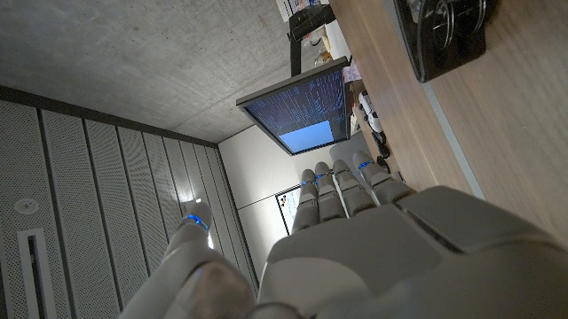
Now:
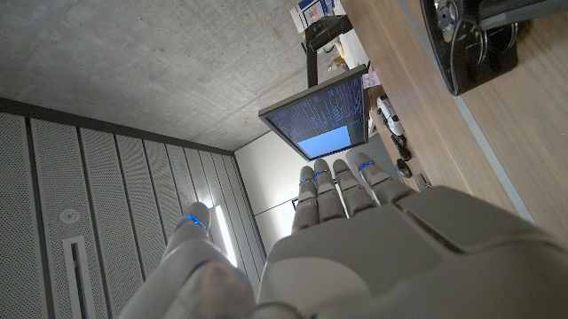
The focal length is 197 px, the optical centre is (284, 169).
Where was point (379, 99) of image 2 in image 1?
[360, 95]
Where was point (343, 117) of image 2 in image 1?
[324, 111]
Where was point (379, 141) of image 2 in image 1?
[362, 138]
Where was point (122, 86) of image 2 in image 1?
[91, 66]
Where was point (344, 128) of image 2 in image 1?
[326, 122]
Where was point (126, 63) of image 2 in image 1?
[94, 40]
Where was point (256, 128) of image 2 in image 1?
[241, 121]
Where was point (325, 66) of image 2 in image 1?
[312, 60]
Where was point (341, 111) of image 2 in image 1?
[322, 104]
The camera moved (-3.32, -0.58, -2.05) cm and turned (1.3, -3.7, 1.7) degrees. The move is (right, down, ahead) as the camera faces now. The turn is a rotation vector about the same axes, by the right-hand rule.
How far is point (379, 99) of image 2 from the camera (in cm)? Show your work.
Same point in image 1: (360, 95)
Lens distortion: small, but non-square pixels can throw off triangulation
Depth by eye ~ 74.3 cm
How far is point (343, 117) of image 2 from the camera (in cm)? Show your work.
Same point in image 1: (324, 111)
Lens distortion: small
With the camera's turn undone = (324, 111) rotated by (-1.3, 3.7, -1.7) degrees = (335, 114)
Disparity in x = 335 - 343 = -8 px, too small to triangulate
Depth by eye ~ 80.3 cm
